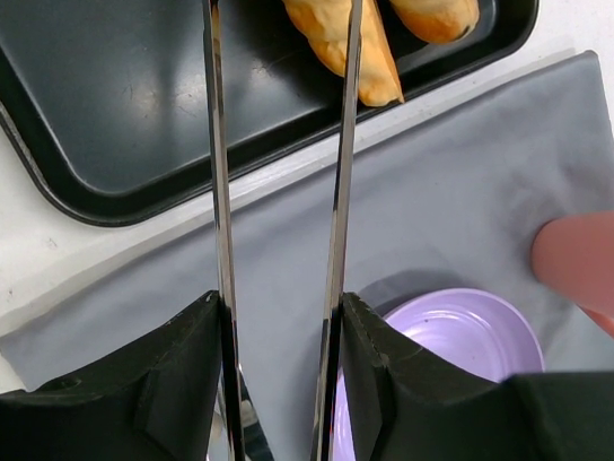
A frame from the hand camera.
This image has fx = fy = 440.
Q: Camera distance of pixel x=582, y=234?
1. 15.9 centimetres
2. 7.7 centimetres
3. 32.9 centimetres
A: 3
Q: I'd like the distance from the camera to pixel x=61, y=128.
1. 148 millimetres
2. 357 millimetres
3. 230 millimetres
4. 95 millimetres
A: 3
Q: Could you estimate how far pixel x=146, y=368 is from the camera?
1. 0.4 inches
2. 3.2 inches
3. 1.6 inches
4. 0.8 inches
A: 2
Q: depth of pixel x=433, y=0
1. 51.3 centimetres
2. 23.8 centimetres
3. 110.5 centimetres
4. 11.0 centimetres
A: 2
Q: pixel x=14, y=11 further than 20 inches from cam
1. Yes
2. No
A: 2
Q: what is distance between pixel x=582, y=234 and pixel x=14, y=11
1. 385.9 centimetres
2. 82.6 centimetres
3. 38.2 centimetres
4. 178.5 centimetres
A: 3
